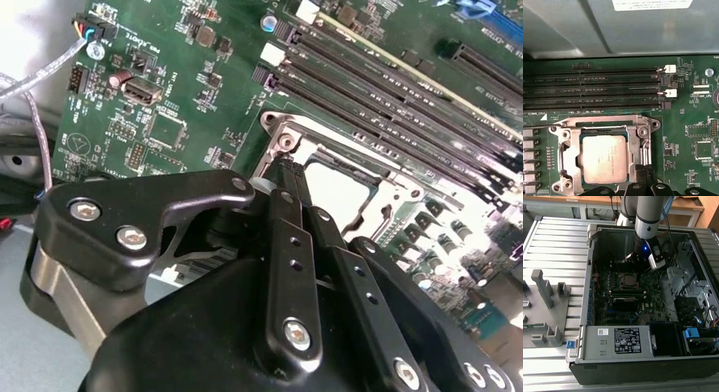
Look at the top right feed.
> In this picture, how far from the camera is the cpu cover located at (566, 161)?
18 cm
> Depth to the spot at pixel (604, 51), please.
16 cm
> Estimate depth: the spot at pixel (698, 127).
18 cm
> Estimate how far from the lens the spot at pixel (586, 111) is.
18 cm
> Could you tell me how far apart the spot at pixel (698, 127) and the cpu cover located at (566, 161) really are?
12 cm
